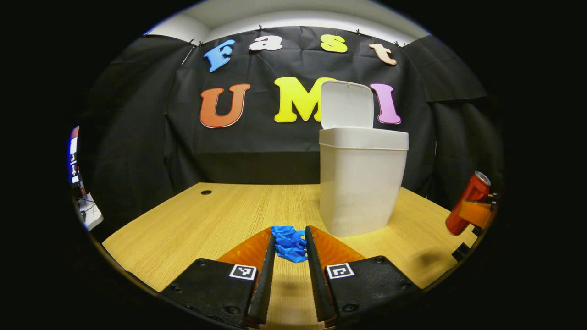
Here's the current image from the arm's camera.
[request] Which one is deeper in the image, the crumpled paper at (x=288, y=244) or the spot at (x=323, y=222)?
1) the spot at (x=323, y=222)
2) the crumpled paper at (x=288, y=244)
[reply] 1)
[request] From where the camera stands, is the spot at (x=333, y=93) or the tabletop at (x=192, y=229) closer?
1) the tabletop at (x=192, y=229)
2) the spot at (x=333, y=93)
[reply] 1)
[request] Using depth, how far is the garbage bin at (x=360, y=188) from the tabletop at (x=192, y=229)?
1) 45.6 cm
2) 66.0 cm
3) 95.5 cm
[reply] 1)
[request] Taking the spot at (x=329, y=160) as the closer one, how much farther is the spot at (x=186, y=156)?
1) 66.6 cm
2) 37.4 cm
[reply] 2)
